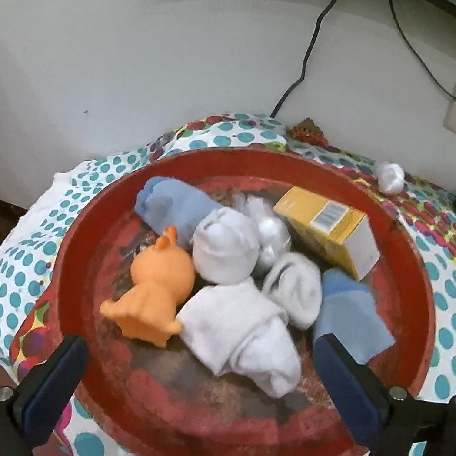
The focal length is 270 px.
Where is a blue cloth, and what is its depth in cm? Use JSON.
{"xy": [166, 201], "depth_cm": 22.8}
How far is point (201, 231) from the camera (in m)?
0.172
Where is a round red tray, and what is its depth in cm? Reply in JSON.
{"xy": [198, 425], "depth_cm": 15.2}
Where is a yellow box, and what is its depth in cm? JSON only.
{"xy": [333, 229], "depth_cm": 16.6}
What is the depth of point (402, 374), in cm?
14.6
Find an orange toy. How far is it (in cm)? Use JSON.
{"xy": [161, 272], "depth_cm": 17.6}
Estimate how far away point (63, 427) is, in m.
0.148
